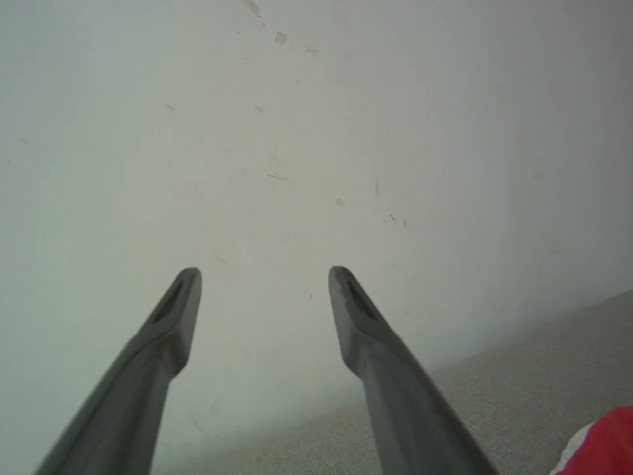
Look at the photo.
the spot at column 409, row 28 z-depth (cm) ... 43
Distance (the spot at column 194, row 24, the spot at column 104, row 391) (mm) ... 413
